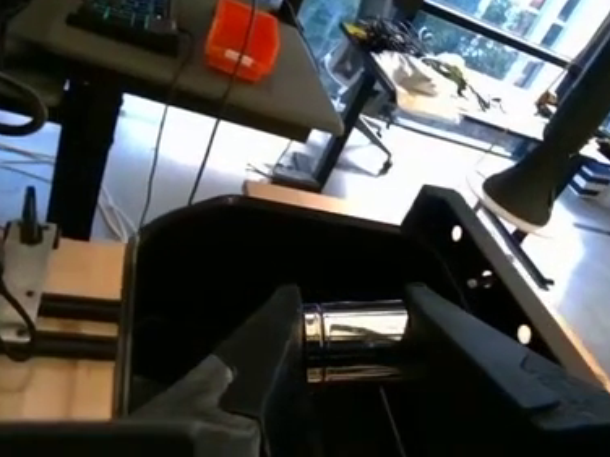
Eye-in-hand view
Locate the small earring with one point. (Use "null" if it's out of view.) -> null
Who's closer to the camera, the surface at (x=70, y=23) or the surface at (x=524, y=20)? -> the surface at (x=70, y=23)
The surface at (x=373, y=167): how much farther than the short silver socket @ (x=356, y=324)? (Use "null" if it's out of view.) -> 9.6 ft
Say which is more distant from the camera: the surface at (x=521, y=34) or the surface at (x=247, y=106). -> the surface at (x=521, y=34)
